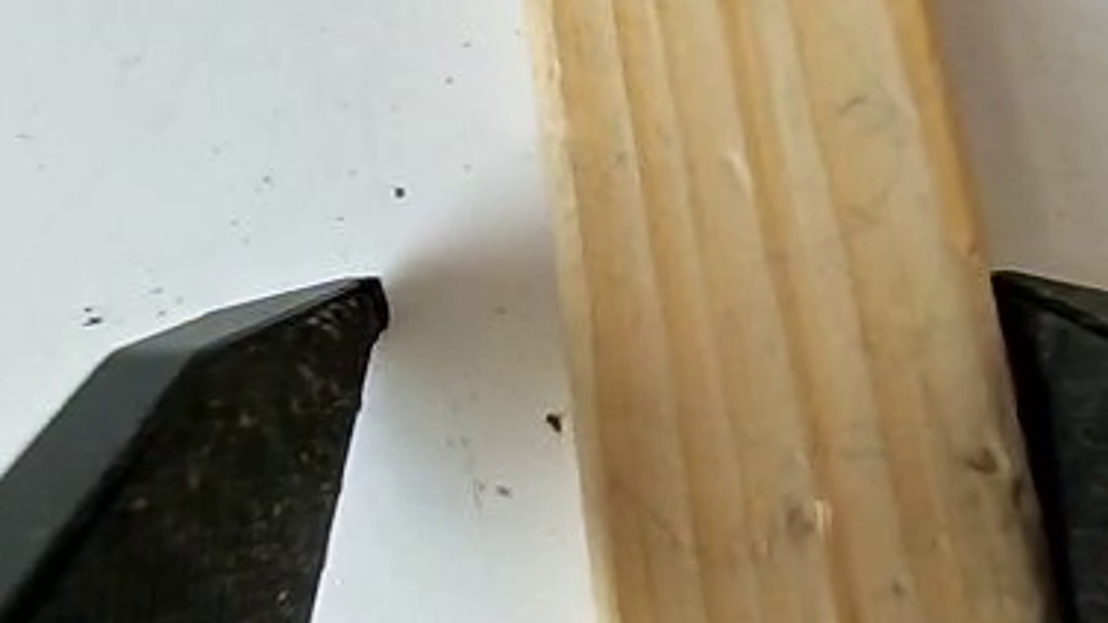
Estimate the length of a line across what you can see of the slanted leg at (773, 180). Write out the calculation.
Actual size ≈ 4.2 cm
Opposite edges: (554, 208), (960, 158)
Size in the image = sqrt((960 - 554)^2 + (208 - 158)^2) = 409 px
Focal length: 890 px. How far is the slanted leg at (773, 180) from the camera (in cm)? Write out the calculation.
Depth = focal length * actual size / size in the image = 890 * 4.2 / 409 = 9.1 cm
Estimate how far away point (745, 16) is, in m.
0.095
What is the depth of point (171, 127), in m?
0.106
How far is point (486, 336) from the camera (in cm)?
10.3
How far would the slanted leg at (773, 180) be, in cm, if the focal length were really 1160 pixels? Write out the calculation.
Depth = focal length * actual size / size in the image = 1160 * 4.2 / 409 = 11.9 cm
